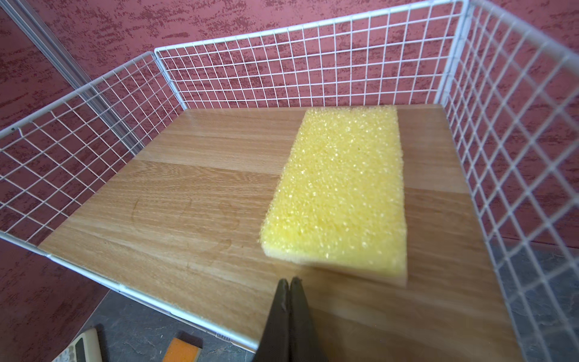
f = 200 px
**Width across the rectangular yellow foam sponge at column 334, row 223, please. Give it in inches. Number only.**
2.6

